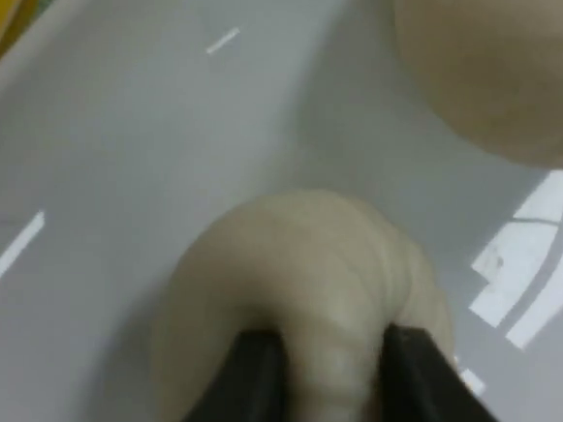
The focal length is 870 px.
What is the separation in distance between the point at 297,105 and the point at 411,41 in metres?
0.02

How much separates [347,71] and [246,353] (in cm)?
5.7

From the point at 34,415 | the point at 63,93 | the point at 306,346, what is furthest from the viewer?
the point at 34,415

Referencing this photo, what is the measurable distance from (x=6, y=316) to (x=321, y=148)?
57 millimetres

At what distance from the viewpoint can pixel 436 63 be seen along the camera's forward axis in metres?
0.13

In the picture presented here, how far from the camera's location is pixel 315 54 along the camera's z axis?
141 millimetres

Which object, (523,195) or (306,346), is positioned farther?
(523,195)

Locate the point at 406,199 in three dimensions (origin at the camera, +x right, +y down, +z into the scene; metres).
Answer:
(0.022, -0.002, 0.153)

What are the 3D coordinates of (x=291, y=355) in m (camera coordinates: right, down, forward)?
(0.001, 0.017, 0.105)

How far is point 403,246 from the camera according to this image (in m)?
0.13

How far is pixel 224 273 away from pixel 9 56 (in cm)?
4.1

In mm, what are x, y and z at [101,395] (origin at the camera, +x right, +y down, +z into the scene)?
(-30, 31, 149)

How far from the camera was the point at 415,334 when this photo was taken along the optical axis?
113 millimetres

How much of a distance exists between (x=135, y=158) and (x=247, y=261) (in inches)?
1.30

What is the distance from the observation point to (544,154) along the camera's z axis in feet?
0.41

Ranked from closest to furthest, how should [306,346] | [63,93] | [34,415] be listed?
[306,346], [63,93], [34,415]

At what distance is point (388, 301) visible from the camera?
0.12 meters

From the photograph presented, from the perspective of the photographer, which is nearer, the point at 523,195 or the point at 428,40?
the point at 428,40

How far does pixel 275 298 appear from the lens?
10.8 centimetres

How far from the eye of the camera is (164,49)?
0.425 ft

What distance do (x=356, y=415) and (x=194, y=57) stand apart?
0.197ft

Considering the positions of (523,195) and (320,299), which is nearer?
(320,299)

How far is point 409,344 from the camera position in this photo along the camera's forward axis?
0.11 m
